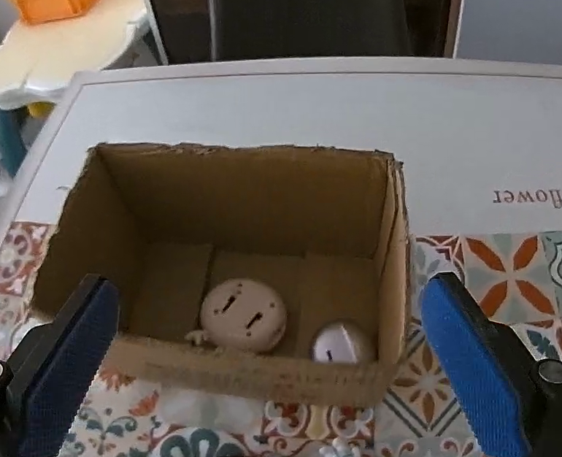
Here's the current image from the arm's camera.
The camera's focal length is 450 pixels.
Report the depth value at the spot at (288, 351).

Looks like 0.382 meters.

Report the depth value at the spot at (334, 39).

Looks like 0.854 meters.

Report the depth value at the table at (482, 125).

Looks like 0.516 meters.

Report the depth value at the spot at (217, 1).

Looks like 0.813 meters.

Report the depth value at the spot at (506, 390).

Looks like 0.067 meters.

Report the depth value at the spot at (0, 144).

Looks like 1.328 meters.

